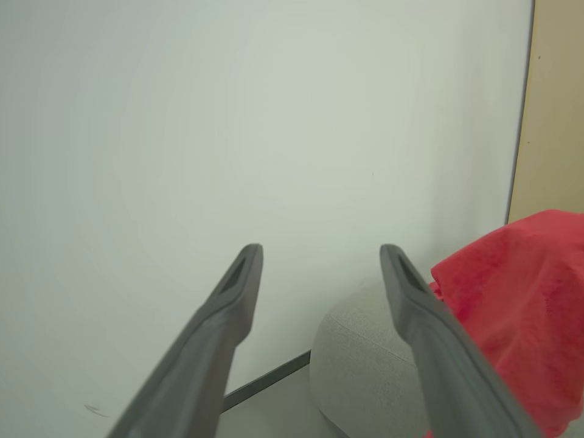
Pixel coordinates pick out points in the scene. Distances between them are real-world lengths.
The straight-line distance between the point at column 314, row 229 and the point at column 5, row 160 is 68.9 centimetres.
The straight-line distance between the point at column 467, row 220 and the point at column 79, row 83 is 155.6 centimetres.
The straight-line distance between the point at column 128, row 261 and the point at column 119, row 302 is 9.2 centimetres.
From the viewpoint of this photo, the point at column 467, row 220 is 141.9 centimetres away.
